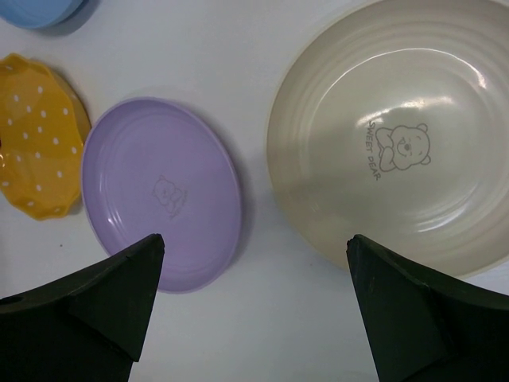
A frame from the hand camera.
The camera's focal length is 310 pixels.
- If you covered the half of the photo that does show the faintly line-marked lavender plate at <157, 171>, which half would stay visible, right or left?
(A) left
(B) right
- B
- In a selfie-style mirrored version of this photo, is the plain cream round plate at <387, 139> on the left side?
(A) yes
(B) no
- A
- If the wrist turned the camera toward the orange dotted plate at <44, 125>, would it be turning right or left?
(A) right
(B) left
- B
